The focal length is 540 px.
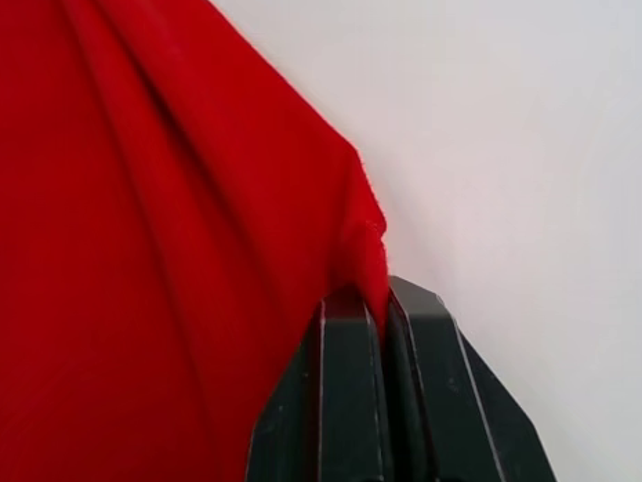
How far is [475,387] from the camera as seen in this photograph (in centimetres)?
6.3

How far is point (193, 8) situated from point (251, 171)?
5.2 cm

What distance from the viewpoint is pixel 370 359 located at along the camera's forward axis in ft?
0.217

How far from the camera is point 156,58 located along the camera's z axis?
0.122 metres

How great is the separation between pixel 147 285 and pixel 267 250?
2.7 centimetres

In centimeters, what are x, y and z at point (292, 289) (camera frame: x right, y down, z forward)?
(-0.5, 0.9, 10.0)

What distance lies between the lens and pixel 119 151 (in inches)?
4.81

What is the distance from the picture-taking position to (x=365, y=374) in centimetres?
6.4

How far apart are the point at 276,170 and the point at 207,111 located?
0.069 ft

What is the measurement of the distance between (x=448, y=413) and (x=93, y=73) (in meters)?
0.113

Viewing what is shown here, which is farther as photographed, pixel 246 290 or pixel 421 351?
pixel 246 290

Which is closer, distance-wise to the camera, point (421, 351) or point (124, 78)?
point (421, 351)

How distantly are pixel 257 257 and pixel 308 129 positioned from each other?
3.1 centimetres

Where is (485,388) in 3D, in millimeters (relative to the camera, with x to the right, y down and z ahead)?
(20, 18, 63)

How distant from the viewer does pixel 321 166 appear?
0.110 metres

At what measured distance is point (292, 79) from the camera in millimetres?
129

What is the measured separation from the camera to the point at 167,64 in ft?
0.399

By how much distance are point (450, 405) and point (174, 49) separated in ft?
0.335

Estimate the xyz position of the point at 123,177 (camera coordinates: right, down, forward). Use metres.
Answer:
(-0.043, -0.014, 0.120)

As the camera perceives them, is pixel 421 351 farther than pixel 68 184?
No

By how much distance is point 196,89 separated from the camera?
0.389 feet
